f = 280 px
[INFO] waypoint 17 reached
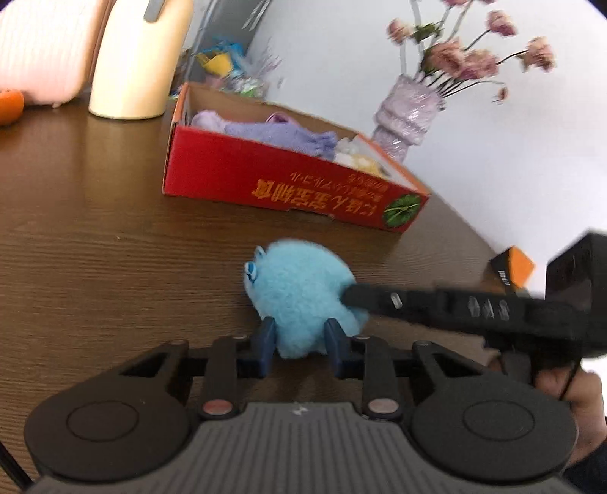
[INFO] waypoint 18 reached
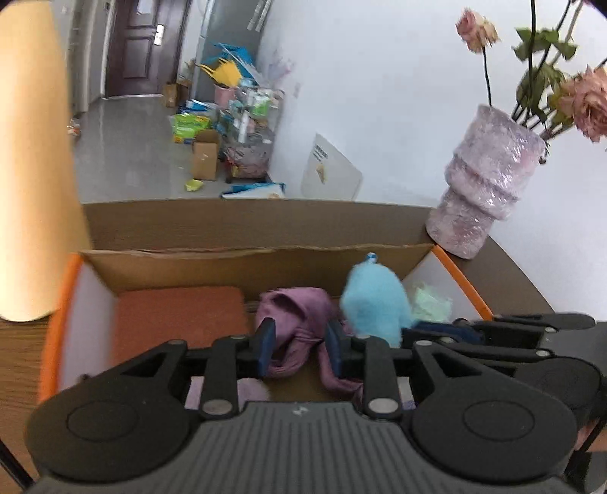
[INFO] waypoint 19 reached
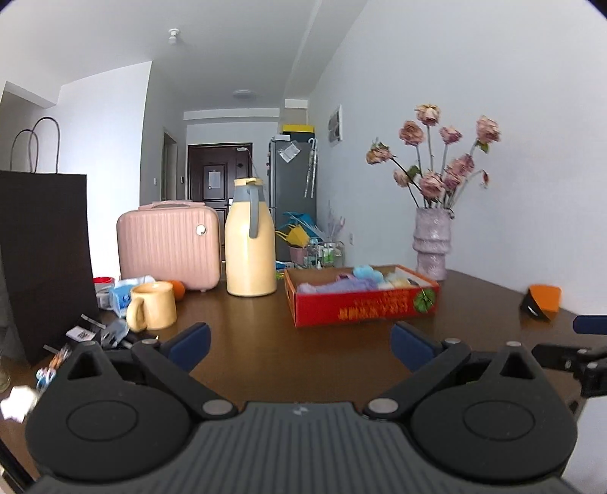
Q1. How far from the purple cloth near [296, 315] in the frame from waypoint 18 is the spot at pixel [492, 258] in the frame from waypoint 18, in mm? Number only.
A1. 466

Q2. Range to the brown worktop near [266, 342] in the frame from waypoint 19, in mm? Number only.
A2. 483

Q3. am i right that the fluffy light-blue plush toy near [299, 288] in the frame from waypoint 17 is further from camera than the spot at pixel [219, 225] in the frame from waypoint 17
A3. No.

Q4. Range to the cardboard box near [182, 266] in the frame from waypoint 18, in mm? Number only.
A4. 193

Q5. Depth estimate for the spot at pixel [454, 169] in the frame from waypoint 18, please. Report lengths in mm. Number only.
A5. 378

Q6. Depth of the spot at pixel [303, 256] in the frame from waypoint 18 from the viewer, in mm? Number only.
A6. 219

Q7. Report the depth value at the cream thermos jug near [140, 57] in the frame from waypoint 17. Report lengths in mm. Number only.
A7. 279

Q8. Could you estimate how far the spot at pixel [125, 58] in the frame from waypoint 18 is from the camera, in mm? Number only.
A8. 2689

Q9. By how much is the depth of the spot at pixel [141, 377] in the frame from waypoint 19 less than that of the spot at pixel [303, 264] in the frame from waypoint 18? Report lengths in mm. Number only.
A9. 145

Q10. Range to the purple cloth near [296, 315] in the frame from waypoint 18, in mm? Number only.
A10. 195

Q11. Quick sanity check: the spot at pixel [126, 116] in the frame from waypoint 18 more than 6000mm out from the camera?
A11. No.

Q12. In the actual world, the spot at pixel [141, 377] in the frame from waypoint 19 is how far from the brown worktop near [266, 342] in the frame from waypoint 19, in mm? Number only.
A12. 420

